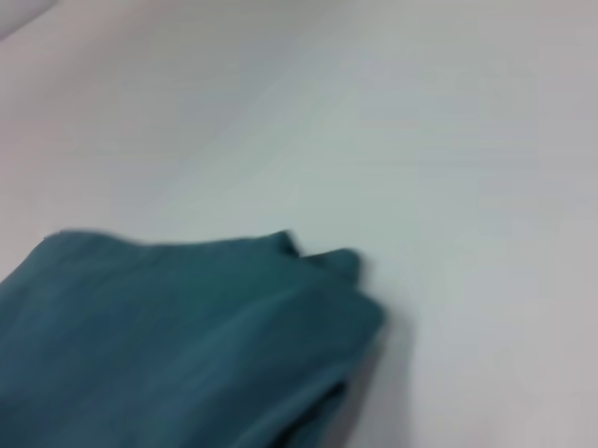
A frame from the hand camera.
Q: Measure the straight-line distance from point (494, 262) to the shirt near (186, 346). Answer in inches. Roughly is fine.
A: 7
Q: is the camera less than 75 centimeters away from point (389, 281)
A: Yes.
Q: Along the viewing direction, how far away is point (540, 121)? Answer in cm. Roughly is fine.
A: 40
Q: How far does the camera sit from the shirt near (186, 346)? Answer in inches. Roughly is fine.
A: 13
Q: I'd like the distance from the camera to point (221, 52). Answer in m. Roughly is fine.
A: 0.68
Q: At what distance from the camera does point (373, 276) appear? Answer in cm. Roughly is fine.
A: 33
